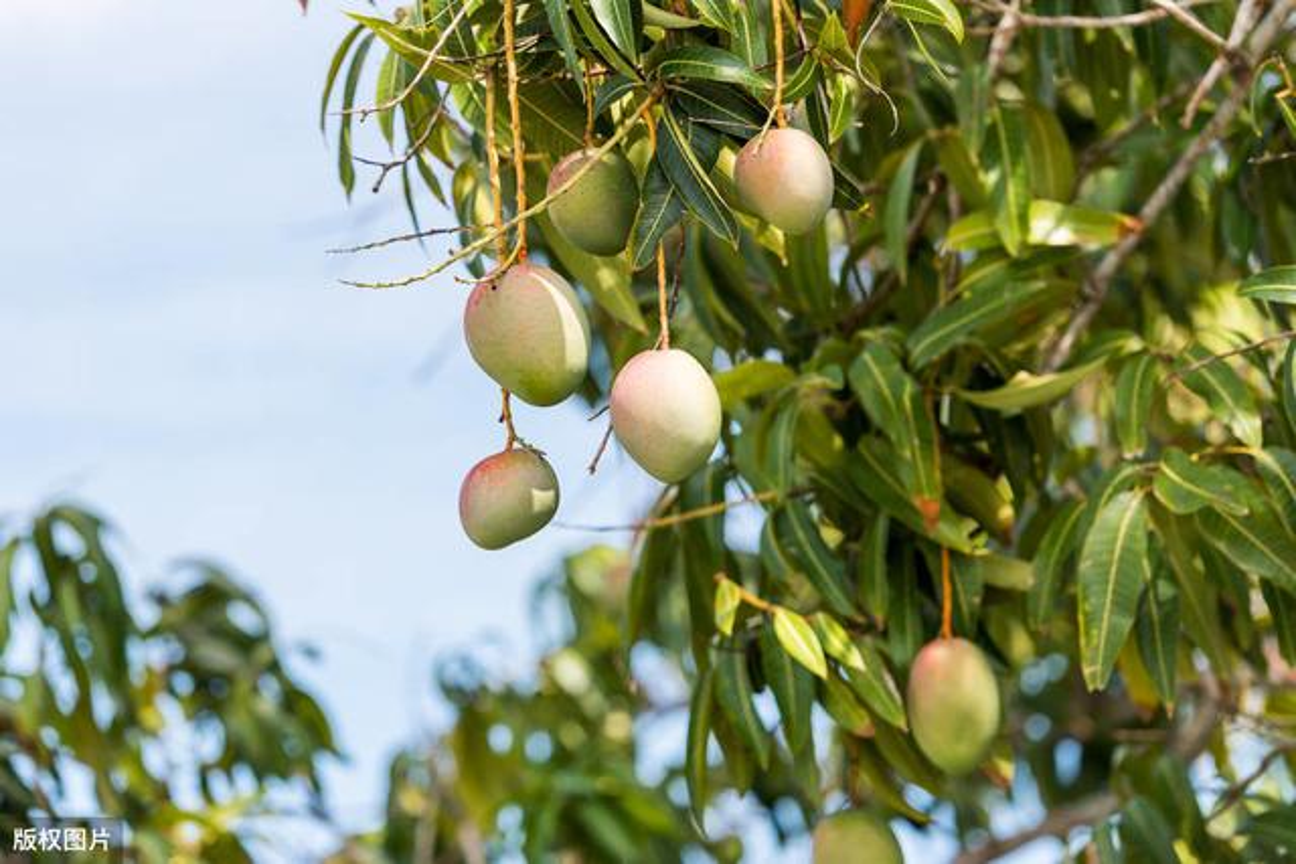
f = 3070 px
Q: What width must the gripper clear to close on the green leaf at (1110,583)?
(A) 0.03 m
(B) 0.09 m
(C) 0.14 m
(D) 0.05 m
A: (D)
Q: What's the distance between the mango tree branch at (525,213) and the fruit stalk at (495,177)?
(A) 0.07 m
(B) 0.03 m
(C) 0.04 m
(D) 0.02 m
A: (C)
Q: Width of the small unripe mango at (529,332) greater than 0.035 m?
(A) Yes
(B) No
A: (A)
Q: Sanity check: how long is the green leaf at (1110,583) really?
(A) 0.35 m
(B) 1.60 m
(C) 0.75 m
(D) 0.16 m
A: (D)
Q: Hey, which is nearer the camera, the green leaf at (1110,583) or the mango tree branch at (525,213)?
(A) the green leaf
(B) the mango tree branch
A: (B)
